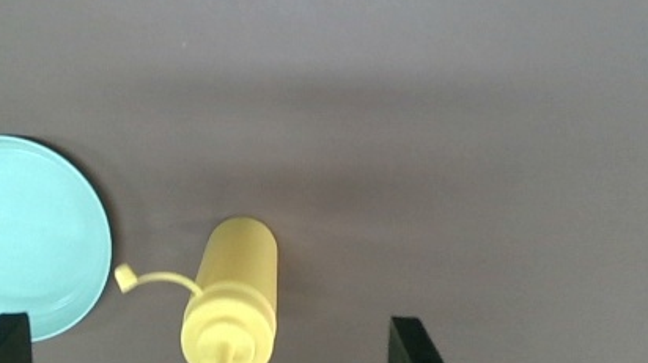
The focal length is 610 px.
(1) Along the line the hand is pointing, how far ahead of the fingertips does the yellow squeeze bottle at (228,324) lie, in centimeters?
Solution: 21.3
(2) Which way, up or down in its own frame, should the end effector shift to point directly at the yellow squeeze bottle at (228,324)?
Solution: down
